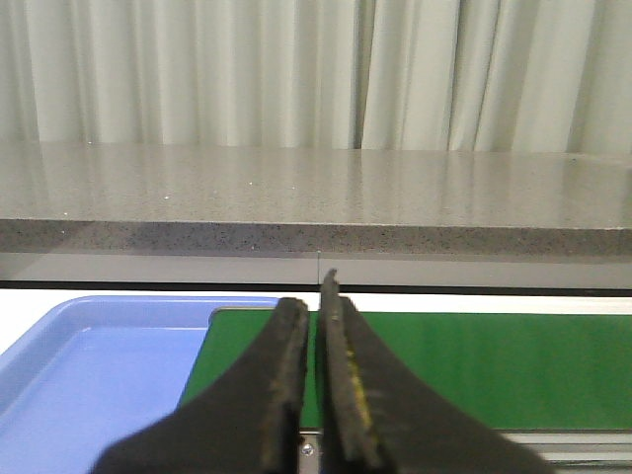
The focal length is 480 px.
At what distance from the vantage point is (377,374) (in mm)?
79

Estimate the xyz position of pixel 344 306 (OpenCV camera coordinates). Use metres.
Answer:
(0.006, 0.021, 0.110)

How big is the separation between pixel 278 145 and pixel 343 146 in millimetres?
157

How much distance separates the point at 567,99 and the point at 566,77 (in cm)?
5.0

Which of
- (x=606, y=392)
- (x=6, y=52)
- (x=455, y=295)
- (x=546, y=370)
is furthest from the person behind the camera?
(x=6, y=52)

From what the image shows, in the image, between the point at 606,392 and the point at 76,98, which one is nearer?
the point at 606,392

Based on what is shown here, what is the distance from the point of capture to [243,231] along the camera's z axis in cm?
61.6

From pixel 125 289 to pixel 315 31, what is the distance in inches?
29.42

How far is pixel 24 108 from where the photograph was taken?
3.742 ft

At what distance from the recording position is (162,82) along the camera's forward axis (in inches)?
44.99

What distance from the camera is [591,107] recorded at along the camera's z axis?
122.0 cm

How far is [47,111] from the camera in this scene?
1.13 m

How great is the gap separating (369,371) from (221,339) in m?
0.34

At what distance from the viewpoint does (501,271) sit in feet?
2.09

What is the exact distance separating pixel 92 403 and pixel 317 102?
0.88 m

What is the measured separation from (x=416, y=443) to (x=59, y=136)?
4.222ft

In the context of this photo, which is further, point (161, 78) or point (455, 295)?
point (161, 78)

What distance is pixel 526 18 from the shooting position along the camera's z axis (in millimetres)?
1130

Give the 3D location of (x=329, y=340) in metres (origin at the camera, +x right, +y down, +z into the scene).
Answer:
(0.002, 0.024, 0.094)

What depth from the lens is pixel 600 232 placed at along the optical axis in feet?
2.02

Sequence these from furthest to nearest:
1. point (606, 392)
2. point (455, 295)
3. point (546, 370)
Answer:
point (455, 295) → point (546, 370) → point (606, 392)

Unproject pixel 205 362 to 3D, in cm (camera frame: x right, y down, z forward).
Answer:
(-8.4, 11.1, 36.6)

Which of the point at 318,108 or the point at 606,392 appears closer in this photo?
the point at 606,392
